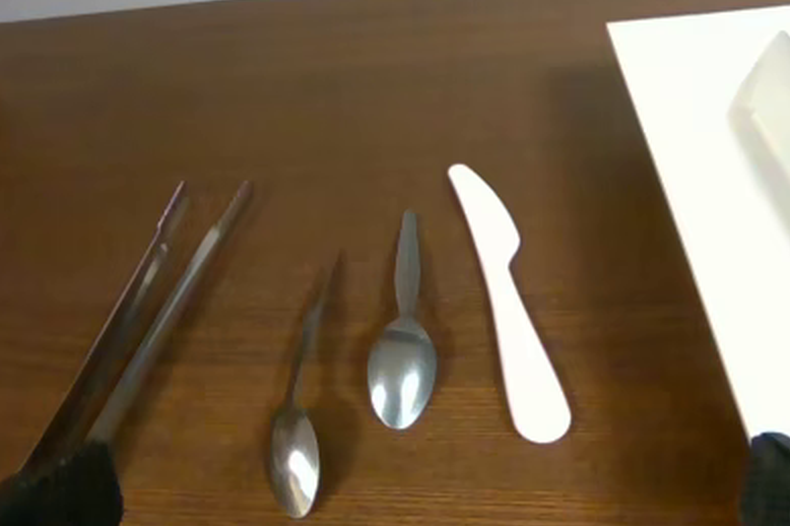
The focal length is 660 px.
- the white plastic knife near x=535, y=390 sideways correction (centimetres; count right as positive): 4
- remaining TCP advance to the white plastic knife near x=535, y=390 (centimetres): 14
- the spoon near x=403, y=356 forward distance from tips along the tool axis (centimetres): 15
- the spoon near x=403, y=356 L/R of the jaws: left
